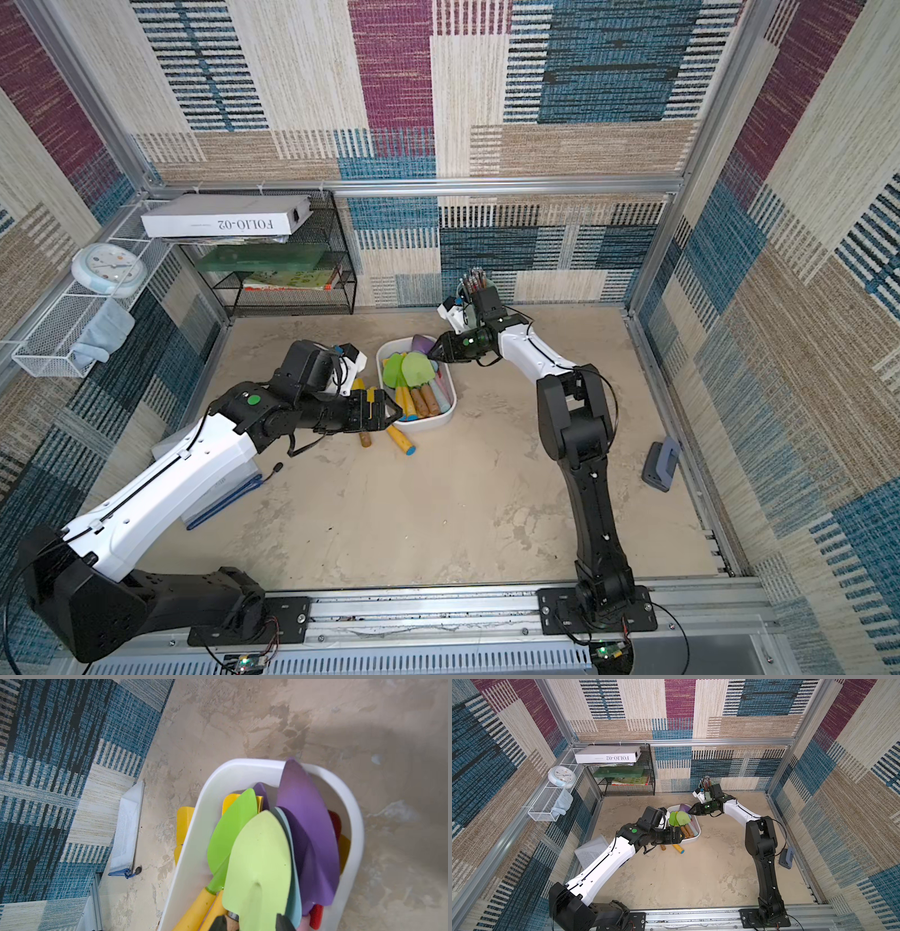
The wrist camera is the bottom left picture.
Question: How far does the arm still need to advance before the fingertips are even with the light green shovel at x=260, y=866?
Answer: Approx. 5.6 cm

